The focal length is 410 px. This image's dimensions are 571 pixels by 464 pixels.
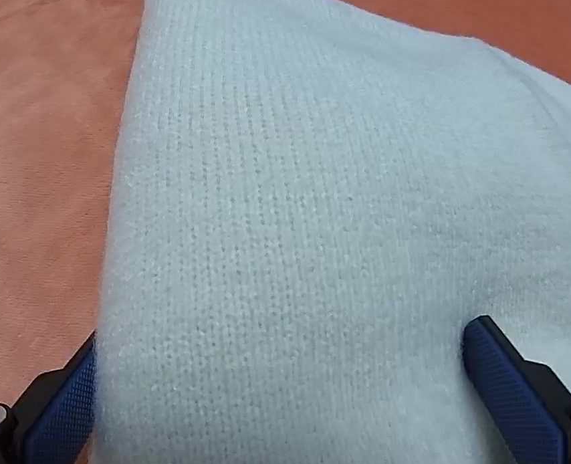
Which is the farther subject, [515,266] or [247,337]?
[515,266]

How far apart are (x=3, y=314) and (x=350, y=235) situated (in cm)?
12.5

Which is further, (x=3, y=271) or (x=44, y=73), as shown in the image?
(x=44, y=73)

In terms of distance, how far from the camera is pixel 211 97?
11.8 cm

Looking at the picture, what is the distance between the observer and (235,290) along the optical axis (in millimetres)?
96

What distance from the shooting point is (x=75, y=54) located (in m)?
0.171

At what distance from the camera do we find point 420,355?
4.11 inches

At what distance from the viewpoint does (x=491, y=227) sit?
12.6 cm

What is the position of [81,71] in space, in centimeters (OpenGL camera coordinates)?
(-9.7, 7.5, -16.9)

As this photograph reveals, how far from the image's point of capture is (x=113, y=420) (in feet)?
0.280

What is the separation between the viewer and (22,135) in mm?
150

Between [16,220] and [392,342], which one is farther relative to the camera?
[16,220]

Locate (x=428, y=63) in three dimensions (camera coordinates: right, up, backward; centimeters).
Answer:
(6.1, 7.1, -15.9)

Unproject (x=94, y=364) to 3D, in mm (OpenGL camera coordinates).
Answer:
(-49, -34, -94)

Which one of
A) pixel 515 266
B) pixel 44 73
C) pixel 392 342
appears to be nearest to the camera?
pixel 392 342

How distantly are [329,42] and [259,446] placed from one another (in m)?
0.138

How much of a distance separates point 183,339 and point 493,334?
8.1cm

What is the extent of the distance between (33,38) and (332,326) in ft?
0.664

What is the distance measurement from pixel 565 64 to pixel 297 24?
0.933 ft

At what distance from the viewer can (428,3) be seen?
253mm

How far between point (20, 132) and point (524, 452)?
209mm

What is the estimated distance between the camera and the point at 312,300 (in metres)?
0.099

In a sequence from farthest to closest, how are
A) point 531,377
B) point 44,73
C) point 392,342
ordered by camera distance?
point 44,73
point 392,342
point 531,377
